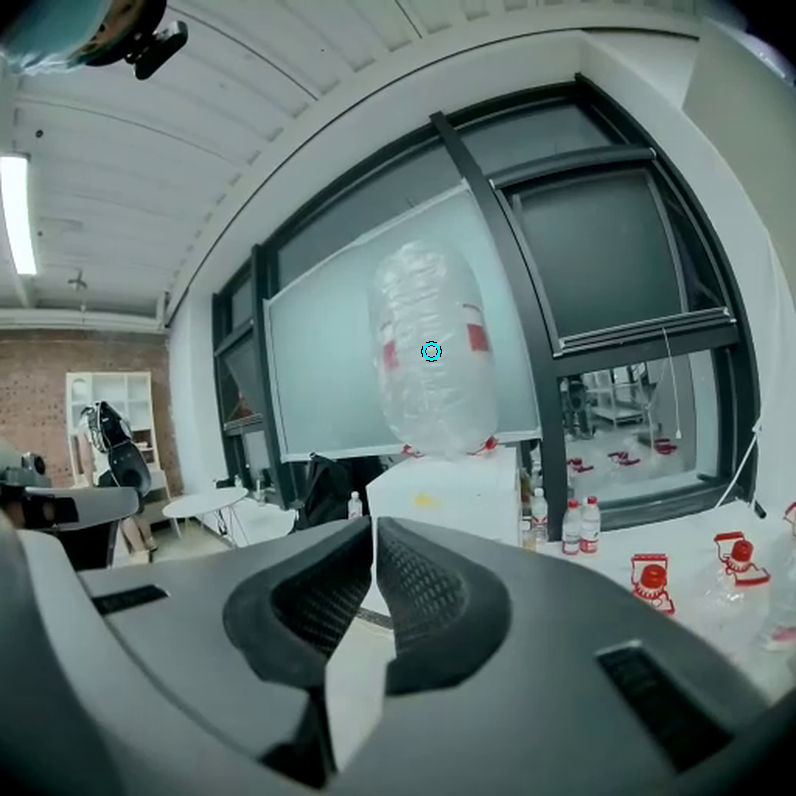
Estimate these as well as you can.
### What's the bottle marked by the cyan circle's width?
257 mm wide.

